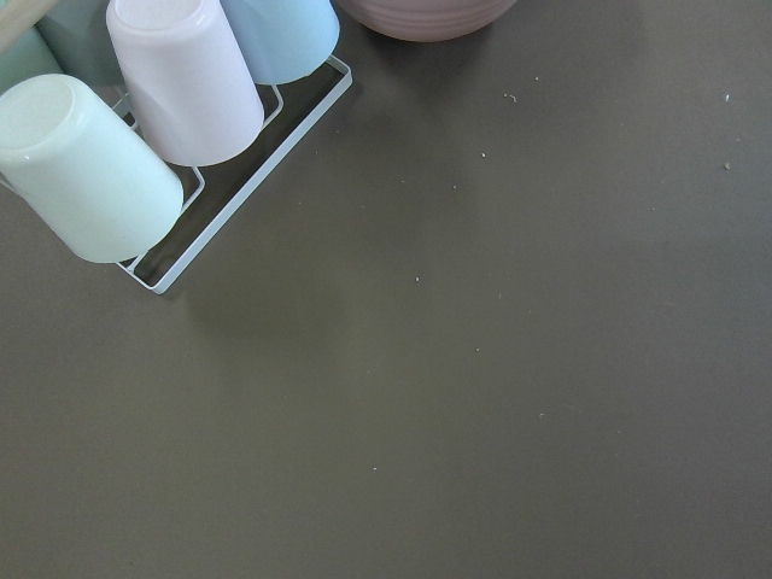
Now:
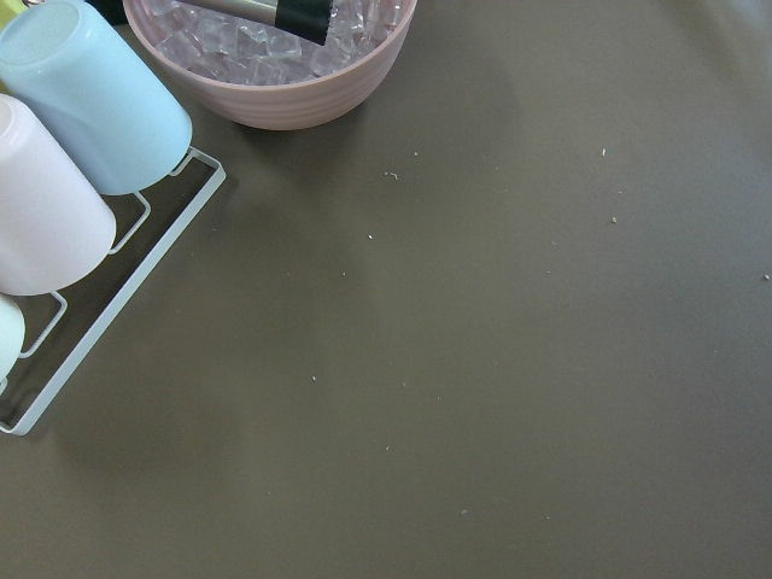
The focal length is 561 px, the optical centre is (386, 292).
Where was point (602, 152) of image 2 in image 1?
[726, 97]
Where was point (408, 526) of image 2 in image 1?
[488, 419]
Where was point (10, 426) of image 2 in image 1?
[150, 284]
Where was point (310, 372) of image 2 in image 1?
[414, 273]
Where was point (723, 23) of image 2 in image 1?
out of view
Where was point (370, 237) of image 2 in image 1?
[483, 155]
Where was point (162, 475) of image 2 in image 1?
[276, 344]
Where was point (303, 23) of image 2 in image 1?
out of view
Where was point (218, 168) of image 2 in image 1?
[347, 73]
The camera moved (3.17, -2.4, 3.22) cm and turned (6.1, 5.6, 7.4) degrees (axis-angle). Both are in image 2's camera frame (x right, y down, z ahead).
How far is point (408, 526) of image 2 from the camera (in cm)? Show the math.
Match in image 1: (488, 419)
Lens distortion: small
Corrected for the turn = (488, 419) rotated by (-6.1, -5.6, -7.4) degrees = (454, 470)
Shift in y = 470 − 526 = -56 px
Pixels from centre = 470 − 292 = 178 px
Depth = (focal length × move down − pixels from centre × move ahead) / shift = (561 × (-2.4) − 178 × 3.22) / (-56) = (-1346.4 − 573.16) / (-56) = -1919.56 / (-56) = 34.3 cm
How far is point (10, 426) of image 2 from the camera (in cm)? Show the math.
Match in image 1: (150, 284)
Lens distortion: small
Corrected for the turn = (150, 284) rotated by (-6.1, -5.6, -7.4) degrees = (86, 381)
Shift in x = 86 − 10 = 76 px
Pixels from centre = 86 − 386 = -300 px
Depth = (focal length × move right − pixels from centre × move ahead) / shift = (561 × 3.17 − (-300) × 3.22) / 76 = (1778.37 − (-966)) / 76 = 2744.37 / 76 = 36.1 cm
